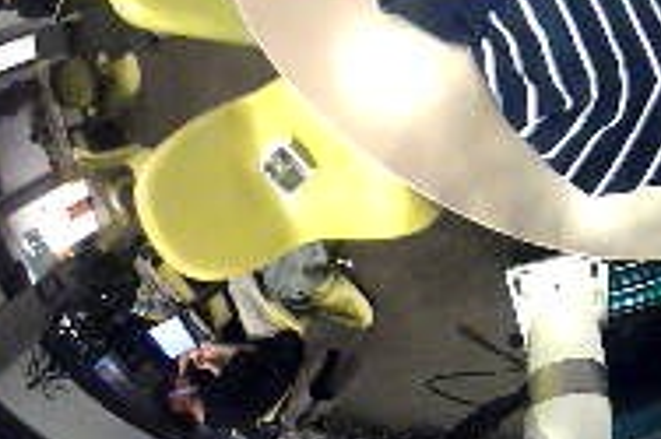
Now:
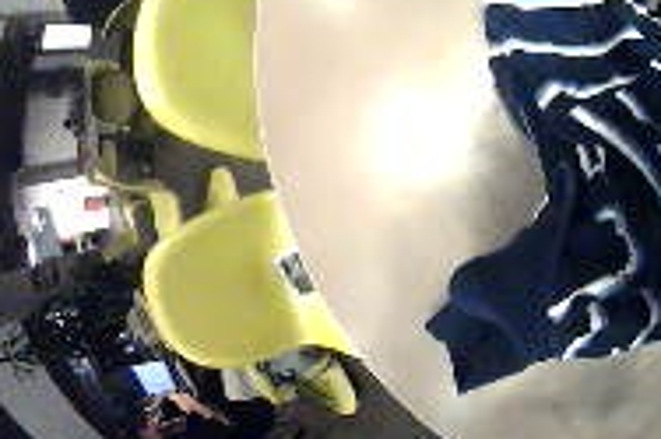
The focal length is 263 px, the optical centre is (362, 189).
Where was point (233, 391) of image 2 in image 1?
[254, 328]
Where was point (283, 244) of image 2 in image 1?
[263, 149]
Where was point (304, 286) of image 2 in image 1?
[292, 182]
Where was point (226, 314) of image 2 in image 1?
[223, 223]
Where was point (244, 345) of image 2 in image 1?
[246, 255]
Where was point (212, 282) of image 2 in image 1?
[204, 194]
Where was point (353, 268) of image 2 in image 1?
[314, 39]
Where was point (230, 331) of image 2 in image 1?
[229, 240]
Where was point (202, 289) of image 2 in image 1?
[195, 202]
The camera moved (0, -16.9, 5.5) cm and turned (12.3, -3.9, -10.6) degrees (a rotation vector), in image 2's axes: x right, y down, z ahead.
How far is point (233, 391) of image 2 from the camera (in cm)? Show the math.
Match in image 1: (254, 328)
Lens distortion: too large to triangulate
Estimated depth ≈ 99.6 cm
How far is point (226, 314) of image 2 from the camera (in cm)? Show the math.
Match in image 1: (223, 223)
Lens distortion: too large to triangulate
Estimated depth ≈ 63.3 cm
